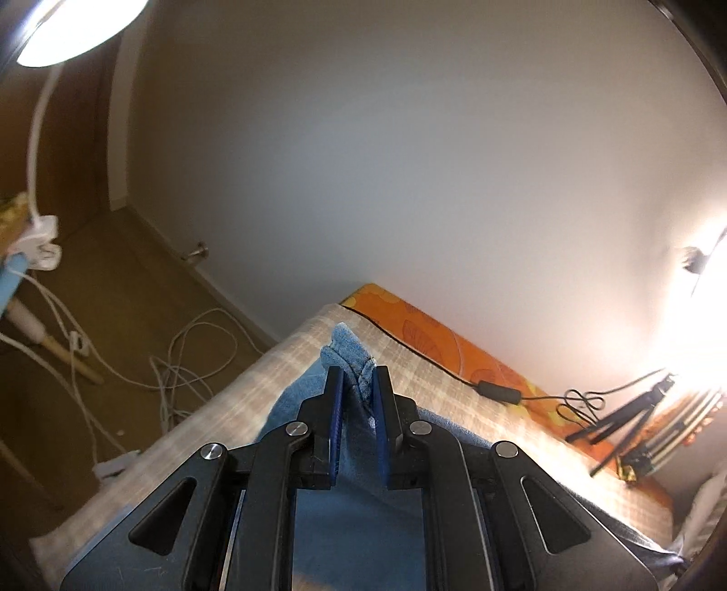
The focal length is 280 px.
Between pixel (377, 109) and pixel (373, 210), how much farther out is the latter, in centimeters?
Approximately 8.1 cm.
Check which of pixel (324, 201) and pixel (137, 380) is farther from the camera.
Pixel (137, 380), by depth.
distance pixel (560, 462) and pixel (377, 109)
(Unit: centimeters)
Roughly 53.9 cm.
Work out how far pixel (339, 191) is from the camera's viewpoint. (Unit: centimeters)
39.1 cm, roughly.
Tell me how far into the scene pixel (560, 462) sits, measured from the camera. (Unit: centimeters)
Looks like 26.5 cm.
How far into the scene is pixel (259, 525), counting from the camera, in centimeters?
It's about 4.2 cm away.
